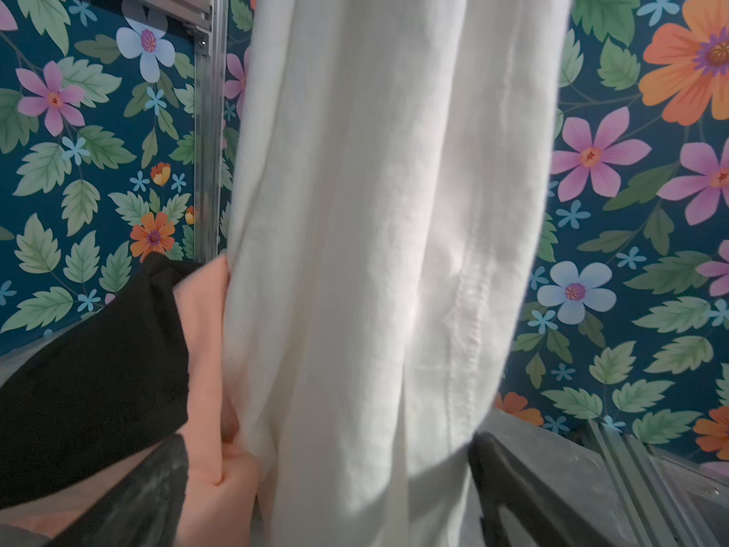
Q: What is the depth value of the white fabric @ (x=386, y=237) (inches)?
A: Looks like 3.3 in.
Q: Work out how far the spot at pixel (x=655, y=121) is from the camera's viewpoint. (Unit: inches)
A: The camera is 14.9 in from the spot at pixel (x=655, y=121).
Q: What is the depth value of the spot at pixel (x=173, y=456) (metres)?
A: 0.078 m or so.
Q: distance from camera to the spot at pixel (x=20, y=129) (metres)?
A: About 0.296 m from the camera.
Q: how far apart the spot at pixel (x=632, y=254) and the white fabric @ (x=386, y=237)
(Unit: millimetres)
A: About 477 mm, straight-line.
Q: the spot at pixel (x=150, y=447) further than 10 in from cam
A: no
